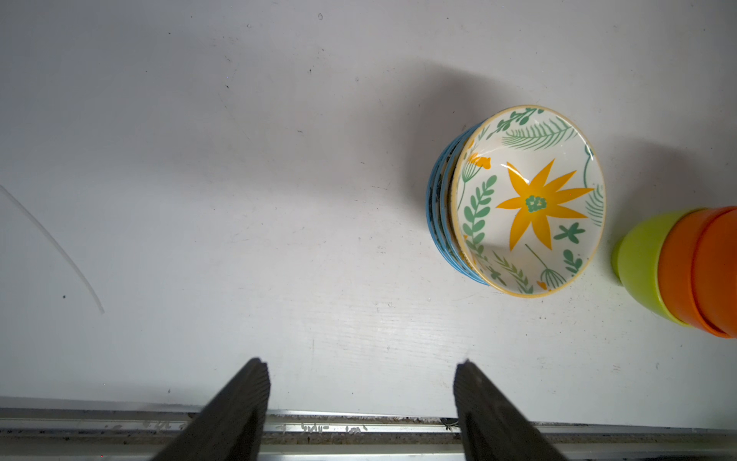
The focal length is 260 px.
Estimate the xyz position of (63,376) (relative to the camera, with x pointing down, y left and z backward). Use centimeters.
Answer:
(11.6, 24.7, -21.2)

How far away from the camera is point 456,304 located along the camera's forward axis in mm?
270

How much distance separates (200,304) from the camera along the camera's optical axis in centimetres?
22.8

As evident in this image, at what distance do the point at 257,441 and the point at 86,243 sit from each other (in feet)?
0.767

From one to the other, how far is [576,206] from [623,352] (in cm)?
24.6

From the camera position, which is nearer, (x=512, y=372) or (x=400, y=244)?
(x=400, y=244)

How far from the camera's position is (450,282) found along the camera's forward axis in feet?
0.879

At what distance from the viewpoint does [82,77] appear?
0.678 ft

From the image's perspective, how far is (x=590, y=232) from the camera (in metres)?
0.187

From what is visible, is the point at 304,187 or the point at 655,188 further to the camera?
the point at 655,188

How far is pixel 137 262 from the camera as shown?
0.218m

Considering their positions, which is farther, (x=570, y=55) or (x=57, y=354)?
(x=570, y=55)

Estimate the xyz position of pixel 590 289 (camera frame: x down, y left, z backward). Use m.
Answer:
(0.069, -0.263, -0.300)

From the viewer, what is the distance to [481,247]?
0.699ft

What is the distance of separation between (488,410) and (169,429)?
0.286 m

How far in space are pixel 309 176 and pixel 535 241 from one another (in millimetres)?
200

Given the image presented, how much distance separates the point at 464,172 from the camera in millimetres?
208
